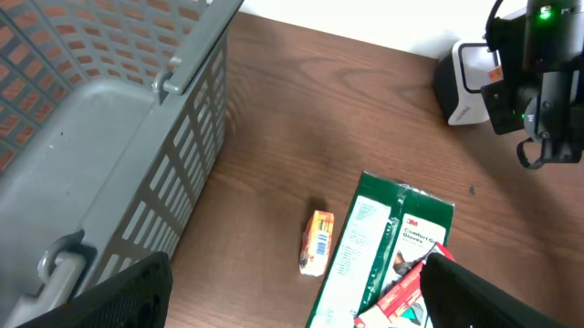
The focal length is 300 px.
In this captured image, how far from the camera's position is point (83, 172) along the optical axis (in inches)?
15.20

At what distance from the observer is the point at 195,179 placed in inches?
12.80

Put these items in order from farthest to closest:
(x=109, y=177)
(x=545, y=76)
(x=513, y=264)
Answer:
(x=513, y=264) → (x=545, y=76) → (x=109, y=177)

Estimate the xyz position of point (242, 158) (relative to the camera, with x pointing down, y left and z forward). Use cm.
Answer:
(-0.8, 7.8, 45.1)

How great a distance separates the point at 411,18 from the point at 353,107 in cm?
19.2

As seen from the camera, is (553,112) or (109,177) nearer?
(109,177)

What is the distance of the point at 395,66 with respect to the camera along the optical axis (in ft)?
1.86

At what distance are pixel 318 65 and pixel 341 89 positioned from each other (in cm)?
6.6

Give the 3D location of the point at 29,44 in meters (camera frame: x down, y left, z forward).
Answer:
(-0.141, 0.309, 0.344)

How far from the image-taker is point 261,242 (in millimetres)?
403

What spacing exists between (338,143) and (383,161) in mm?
79

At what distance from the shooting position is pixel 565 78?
241 mm

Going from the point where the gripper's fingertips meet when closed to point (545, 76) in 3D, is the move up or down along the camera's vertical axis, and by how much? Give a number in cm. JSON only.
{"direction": "up", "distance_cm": 10.8}

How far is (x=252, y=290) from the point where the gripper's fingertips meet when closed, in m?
0.32

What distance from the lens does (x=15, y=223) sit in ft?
1.15

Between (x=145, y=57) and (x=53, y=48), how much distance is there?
111 millimetres

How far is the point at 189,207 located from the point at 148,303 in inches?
10.74

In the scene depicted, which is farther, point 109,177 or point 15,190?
point 15,190

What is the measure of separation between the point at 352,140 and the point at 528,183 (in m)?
0.31

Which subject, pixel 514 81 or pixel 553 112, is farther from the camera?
pixel 514 81

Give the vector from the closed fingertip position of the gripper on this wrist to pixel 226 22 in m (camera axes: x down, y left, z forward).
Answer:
(-0.130, 0.044, 0.105)

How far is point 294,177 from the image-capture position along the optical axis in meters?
0.45

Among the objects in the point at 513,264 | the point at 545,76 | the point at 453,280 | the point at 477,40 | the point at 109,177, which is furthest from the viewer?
the point at 477,40

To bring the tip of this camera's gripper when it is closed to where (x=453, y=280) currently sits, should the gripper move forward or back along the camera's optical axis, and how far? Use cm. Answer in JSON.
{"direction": "back", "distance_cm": 1.7}

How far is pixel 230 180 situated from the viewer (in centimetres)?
43.4

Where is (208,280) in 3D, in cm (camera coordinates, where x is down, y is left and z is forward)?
(14.8, 10.9, 37.7)

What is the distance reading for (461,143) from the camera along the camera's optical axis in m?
0.51
